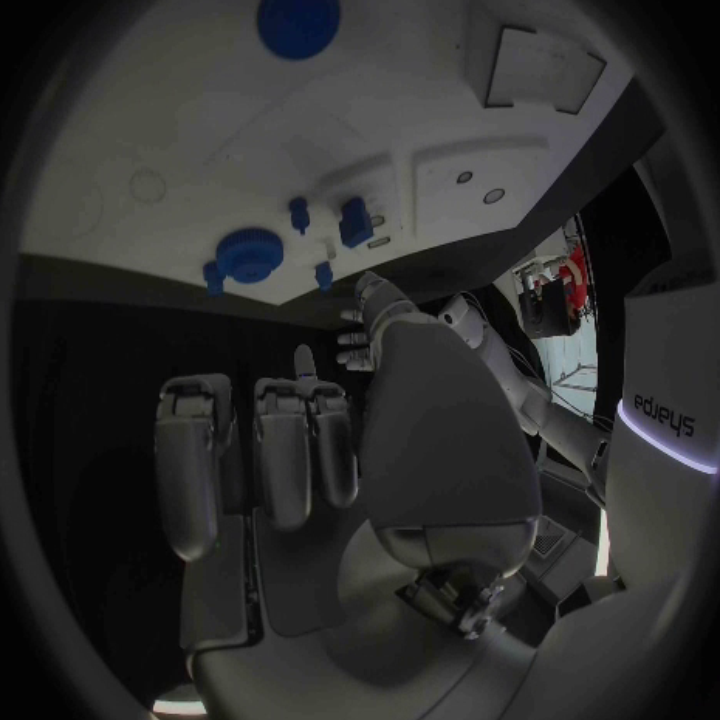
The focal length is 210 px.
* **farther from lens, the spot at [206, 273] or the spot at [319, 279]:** The spot at [319, 279]
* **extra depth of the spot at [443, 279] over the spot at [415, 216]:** 26.5 cm
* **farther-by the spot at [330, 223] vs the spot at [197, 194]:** 8.1 cm
